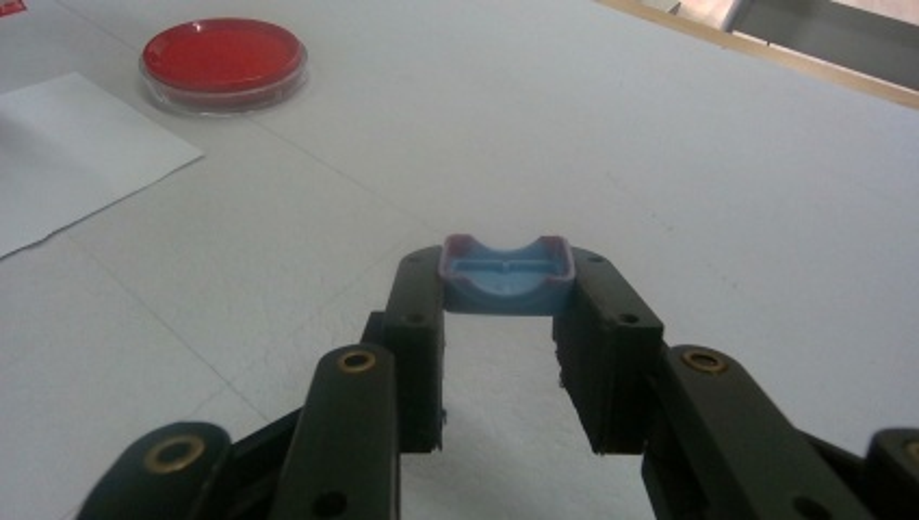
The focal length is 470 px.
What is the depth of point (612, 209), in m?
0.211
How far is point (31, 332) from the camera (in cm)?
14.3
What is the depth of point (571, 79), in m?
0.289
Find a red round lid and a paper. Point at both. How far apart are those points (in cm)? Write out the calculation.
Red round lid: at (222, 55), depth ≈ 24.1 cm
Paper: at (87, 152), depth ≈ 20.0 cm
Gap across the image ≈ 7.0 cm
Depth gap = 24.1 − 20.0 = 4.1 cm
Distance = √(gap across the image² + depth gap²) = √(7.0² + 4.1²) = 8.1 cm
